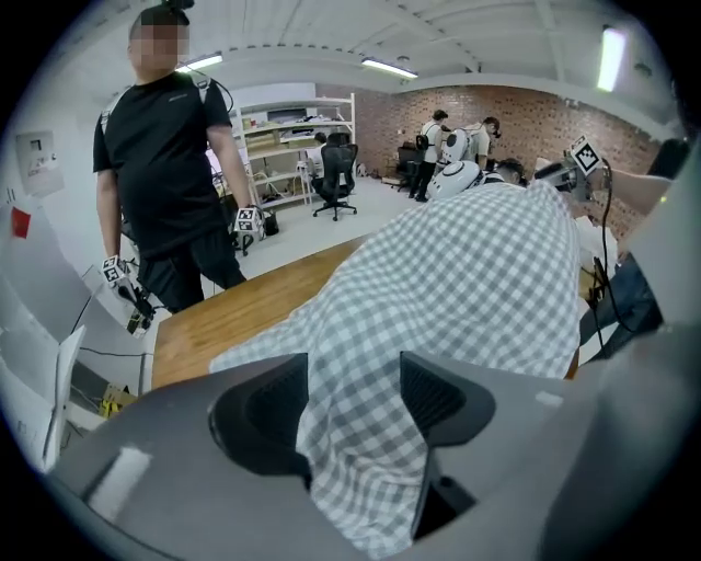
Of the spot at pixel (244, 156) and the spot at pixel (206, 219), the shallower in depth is the spot at pixel (206, 219).
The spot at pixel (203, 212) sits 495 mm from the camera.
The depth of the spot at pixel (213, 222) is 532 mm.
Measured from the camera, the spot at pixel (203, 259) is 550 mm away.
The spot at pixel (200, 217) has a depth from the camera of 494 mm.
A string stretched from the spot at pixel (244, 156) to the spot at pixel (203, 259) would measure 2656 mm.
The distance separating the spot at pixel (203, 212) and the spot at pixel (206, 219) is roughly 33 mm.
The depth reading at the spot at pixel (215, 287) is 1260 mm.
